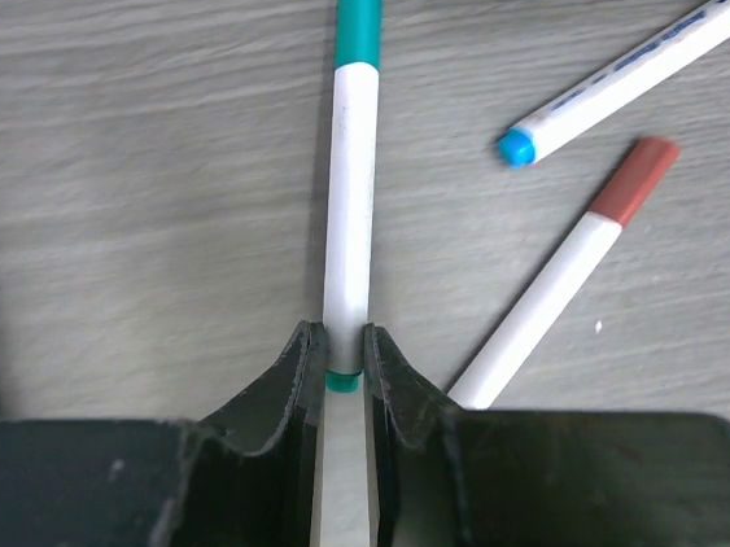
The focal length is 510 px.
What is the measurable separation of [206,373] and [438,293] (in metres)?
0.08

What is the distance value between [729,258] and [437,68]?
121 millimetres

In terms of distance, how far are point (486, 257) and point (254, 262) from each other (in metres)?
0.07

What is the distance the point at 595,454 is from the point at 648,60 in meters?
0.16

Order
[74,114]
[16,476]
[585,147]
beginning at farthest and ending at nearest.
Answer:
[585,147]
[74,114]
[16,476]

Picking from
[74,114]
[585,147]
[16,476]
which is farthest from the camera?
[585,147]

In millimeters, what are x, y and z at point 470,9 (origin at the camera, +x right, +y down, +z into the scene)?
(31, -79, 151)

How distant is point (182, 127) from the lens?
14.7cm

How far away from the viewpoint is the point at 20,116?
0.14 meters

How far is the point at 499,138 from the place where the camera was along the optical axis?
15.9cm

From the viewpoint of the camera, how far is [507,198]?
0.535 ft

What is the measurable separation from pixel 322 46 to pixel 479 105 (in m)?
0.05

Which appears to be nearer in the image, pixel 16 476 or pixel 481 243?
pixel 16 476

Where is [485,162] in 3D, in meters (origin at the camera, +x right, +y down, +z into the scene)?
(0.038, -0.035, 0.160)

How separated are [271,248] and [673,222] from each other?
134 mm

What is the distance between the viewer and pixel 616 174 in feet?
0.53

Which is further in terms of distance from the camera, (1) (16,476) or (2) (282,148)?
(2) (282,148)

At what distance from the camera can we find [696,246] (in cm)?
17.4

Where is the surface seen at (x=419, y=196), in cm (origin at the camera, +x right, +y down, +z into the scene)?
(1.7, -2.4, 15.9)

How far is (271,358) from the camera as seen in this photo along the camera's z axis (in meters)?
0.16

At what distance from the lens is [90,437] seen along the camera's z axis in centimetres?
3.3

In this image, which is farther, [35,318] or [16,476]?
[35,318]

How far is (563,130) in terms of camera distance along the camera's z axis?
15.3cm
